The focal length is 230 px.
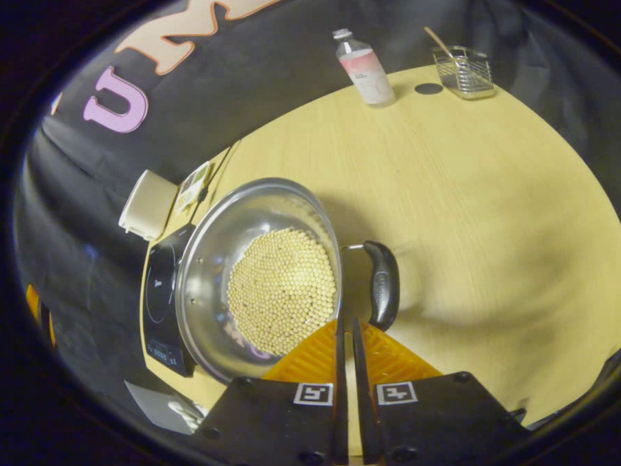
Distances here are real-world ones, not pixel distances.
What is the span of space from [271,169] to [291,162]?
0.048m

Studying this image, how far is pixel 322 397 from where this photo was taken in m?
0.059

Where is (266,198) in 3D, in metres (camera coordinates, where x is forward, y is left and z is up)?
(0.271, 0.056, 0.048)

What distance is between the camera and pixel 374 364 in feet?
0.286

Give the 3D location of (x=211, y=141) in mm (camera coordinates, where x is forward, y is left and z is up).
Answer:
(575, 315, 310)

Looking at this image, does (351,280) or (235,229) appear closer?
(351,280)

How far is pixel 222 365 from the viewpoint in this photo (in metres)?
0.222

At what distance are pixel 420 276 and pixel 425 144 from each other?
0.197 m

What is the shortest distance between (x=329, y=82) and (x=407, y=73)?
18.4cm

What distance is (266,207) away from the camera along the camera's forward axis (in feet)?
0.928

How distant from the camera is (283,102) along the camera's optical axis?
46.7cm

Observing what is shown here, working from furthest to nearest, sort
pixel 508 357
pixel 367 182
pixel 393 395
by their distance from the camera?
pixel 367 182 > pixel 508 357 > pixel 393 395

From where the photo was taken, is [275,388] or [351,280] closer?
[275,388]

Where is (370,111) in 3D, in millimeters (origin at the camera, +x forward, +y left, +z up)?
(334, -100, 250)

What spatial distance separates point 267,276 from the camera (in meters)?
0.288

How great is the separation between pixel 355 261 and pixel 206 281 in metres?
0.232

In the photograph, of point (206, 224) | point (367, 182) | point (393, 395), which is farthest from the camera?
point (206, 224)

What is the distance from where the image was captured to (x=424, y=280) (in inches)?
7.27

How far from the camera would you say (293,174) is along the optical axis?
1.191 feet

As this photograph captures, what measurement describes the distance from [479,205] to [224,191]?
1.620 feet

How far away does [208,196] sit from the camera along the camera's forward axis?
53.5 centimetres

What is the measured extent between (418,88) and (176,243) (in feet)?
1.955

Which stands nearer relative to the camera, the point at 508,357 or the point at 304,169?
the point at 508,357
